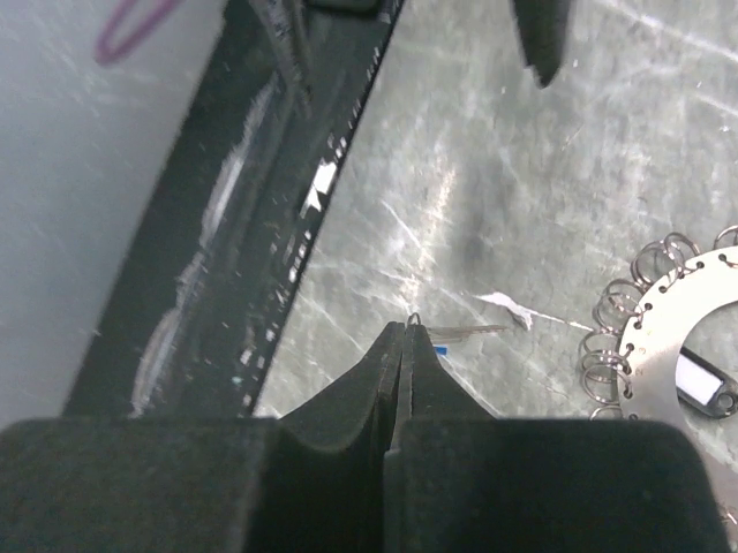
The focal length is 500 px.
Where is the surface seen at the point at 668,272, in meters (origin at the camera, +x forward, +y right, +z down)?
(0.238, 0.152, -0.002)

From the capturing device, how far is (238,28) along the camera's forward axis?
0.354m

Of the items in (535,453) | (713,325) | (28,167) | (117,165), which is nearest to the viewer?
(535,453)

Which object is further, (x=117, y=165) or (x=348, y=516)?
(x=117, y=165)

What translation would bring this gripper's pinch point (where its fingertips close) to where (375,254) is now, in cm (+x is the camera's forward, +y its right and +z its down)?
(14.4, -0.7, -3.1)

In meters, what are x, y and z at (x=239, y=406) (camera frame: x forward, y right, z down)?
(0.296, -0.073, 0.074)

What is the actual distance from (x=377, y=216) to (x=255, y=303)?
9.0 cm

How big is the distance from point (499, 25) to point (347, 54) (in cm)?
9.9

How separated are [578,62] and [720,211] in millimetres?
117

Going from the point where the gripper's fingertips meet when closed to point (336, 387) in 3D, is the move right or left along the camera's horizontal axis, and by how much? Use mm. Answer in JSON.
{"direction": "left", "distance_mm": 17}

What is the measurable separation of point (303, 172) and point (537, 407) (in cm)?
19.5

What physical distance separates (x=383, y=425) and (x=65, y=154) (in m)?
0.383

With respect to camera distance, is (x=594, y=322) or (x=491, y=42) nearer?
(x=594, y=322)

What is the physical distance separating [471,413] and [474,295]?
19.5 centimetres

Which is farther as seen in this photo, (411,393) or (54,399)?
(54,399)

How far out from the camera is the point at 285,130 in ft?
1.072

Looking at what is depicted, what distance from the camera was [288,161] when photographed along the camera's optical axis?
32.2 centimetres

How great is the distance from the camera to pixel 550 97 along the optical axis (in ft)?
0.923

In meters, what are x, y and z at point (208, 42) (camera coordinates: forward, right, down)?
(0.360, -0.111, -0.163)

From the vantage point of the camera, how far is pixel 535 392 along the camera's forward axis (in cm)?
24.9

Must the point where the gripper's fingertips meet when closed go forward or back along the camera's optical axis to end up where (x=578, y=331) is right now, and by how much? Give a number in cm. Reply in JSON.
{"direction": "forward", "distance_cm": 10.1}

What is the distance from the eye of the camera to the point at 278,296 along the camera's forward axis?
304mm

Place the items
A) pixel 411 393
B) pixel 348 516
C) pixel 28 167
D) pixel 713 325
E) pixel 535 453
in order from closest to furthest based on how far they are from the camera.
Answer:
pixel 535 453 < pixel 348 516 < pixel 411 393 < pixel 713 325 < pixel 28 167

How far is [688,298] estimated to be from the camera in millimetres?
233

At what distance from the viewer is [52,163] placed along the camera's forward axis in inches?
14.84

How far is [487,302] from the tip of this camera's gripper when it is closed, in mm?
130

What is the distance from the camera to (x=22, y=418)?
1.097 feet
